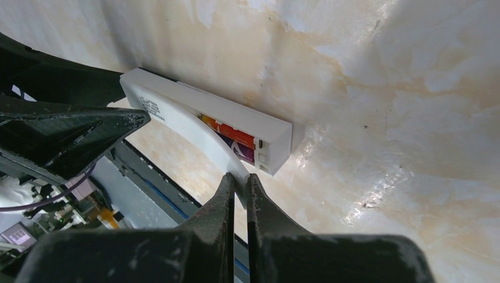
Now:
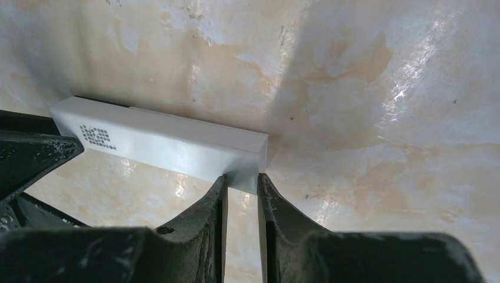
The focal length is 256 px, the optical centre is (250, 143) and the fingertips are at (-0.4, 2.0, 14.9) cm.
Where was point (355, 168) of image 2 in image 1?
[430, 196]
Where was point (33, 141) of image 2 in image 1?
[113, 115]
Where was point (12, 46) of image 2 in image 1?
[103, 5]
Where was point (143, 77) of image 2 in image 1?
[213, 53]
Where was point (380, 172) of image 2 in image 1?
[464, 208]
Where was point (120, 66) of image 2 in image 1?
[193, 39]
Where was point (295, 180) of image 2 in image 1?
[356, 186]
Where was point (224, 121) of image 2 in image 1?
[288, 114]
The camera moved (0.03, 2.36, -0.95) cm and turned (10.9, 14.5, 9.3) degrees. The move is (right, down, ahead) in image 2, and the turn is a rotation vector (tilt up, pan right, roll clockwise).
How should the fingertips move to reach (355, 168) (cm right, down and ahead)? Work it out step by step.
In image 1: (430, 196)
Lens distortion: small
Without the rotation = (430, 196) rotated by (-10.9, -14.5, -9.3) degrees = (361, 216)
Shift in y = 216 − 168 = 48 px
Pixels from centre = 216 − 143 = 73 px
Depth = (focal length × move down − pixels from centre × move ahead) ÷ shift = (256 × 2.36 − 73 × (-0.95)) ÷ 48 = (604.16 − (-69.35)) ÷ 48 = 673.51 ÷ 48 = 14.0 cm
Right of the camera = (x − centre x) × depth ÷ focal length = (355 − 250) × 14.0 ÷ 256 = 5.7 cm
Down from the camera = (y − centre y) × depth ÷ focal length = (168 − 143) × 14.0 ÷ 256 = 1.4 cm
From the fingertips = (right, down, depth) − fingertips = (5.7, 1.4, 14.0) − (-0.4, 2.0, 14.9) = (6.1, -0.6, -0.9) cm
Between the fingers? no
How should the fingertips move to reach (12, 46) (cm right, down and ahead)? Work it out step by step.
In image 1: (103, 5)
Lens distortion: small
Without the rotation = (103, 5) rotated by (-10.9, -14.5, -9.3) degrees = (-3, 74)
Shift in y = 74 − 46 = 28 px
Pixels from centre = 74 − 143 = -69 px
Depth = (focal length × move down − pixels from centre × move ahead) ÷ shift = (256 × 2.36 − (-69) × (-0.95)) ÷ 28 = (604.16 − 65.55) ÷ 28 = 538.61 ÷ 28 = 19.2 cm
Right of the camera ≈ -18.1 cm
Down from the camera ≈ -7.3 cm
From the fingertips = (right, down, depth) − fingertips = (-18.1, -7.3, 19.2) − (-0.4, 2.0, 14.9) = (-17.7, -9.3, 4.3) cm
Between the fingers? no
